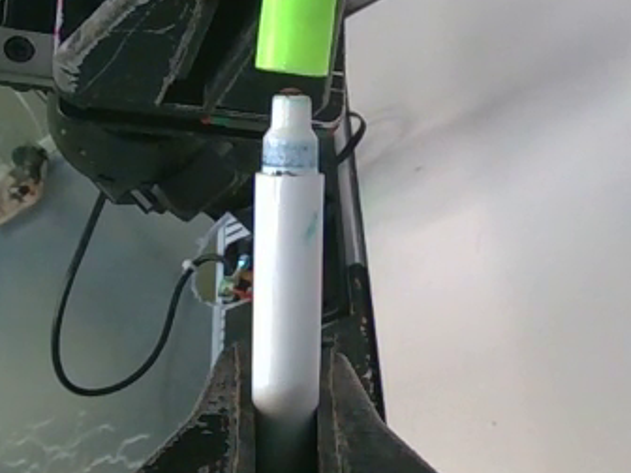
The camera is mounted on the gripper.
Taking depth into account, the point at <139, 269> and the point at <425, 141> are 11.0 inches apart.
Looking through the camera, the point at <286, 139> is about 4.0 inches away.
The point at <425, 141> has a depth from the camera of 24.5 inches.
